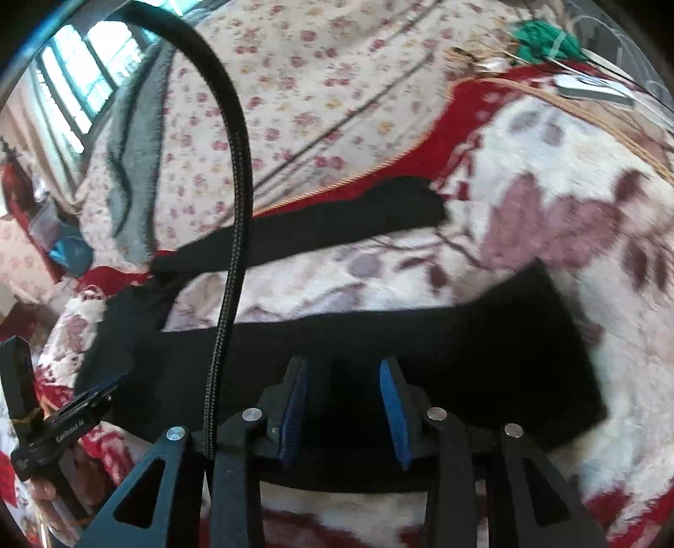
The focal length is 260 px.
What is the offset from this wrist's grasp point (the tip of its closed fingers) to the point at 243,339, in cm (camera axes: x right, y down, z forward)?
(-7.5, -0.5, 6.2)

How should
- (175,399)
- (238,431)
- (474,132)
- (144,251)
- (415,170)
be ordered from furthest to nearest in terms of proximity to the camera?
(144,251) > (415,170) > (474,132) > (175,399) > (238,431)

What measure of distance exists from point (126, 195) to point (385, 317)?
759 millimetres

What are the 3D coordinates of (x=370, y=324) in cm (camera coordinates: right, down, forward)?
(2.0, 1.6, 16.4)

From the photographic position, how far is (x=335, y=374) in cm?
15.2

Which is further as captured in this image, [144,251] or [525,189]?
[144,251]

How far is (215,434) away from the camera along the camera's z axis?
6.5cm

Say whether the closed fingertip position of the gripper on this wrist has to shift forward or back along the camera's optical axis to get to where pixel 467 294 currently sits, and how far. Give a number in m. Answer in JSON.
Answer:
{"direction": "forward", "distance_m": 0.042}

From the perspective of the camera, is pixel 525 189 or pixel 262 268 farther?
pixel 262 268

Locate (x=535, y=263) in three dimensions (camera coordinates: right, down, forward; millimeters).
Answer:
(120, -22, 124)

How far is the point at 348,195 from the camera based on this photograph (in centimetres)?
36.1

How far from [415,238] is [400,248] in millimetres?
19

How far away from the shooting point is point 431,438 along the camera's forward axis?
69mm

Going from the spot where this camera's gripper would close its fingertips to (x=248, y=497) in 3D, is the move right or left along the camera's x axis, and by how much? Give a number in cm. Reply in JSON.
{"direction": "left", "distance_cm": 2.3}

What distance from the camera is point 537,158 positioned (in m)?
0.125

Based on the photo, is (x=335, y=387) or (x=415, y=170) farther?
(x=415, y=170)

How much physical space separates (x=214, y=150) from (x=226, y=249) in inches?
11.62

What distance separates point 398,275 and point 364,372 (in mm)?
87

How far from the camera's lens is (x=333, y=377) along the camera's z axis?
15.1cm

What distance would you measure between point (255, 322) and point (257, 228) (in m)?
0.164

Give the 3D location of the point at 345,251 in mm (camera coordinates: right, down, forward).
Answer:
(6, -45, 243)

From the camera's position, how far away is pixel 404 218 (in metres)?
0.245

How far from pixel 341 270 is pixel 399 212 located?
0.090 metres

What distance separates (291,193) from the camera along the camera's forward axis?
1.400ft

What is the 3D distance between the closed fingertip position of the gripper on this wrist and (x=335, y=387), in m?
0.024

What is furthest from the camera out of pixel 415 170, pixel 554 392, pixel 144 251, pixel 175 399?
pixel 144 251

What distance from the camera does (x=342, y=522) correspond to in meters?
0.102
